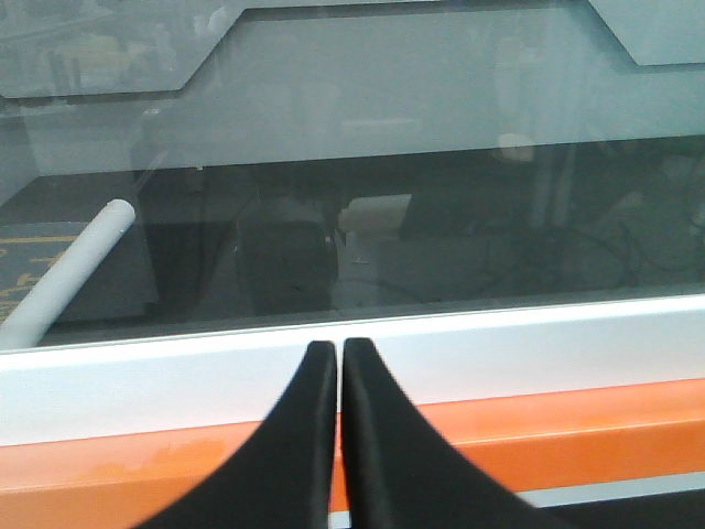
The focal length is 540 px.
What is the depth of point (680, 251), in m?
0.586
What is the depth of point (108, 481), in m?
0.187
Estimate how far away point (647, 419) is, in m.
0.204
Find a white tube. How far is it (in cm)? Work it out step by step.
Position in the image: (77, 270)
Opposite edges: (51, 265), (79, 289)
Apparent span = sqrt((79 - 51)^2 + (289 - 265)^2) = 37 px
Physical span ≈ 3.4 cm
Depth = focal length * physical span / apparent span = 540 * 3.4 / 37 = 49.6 cm
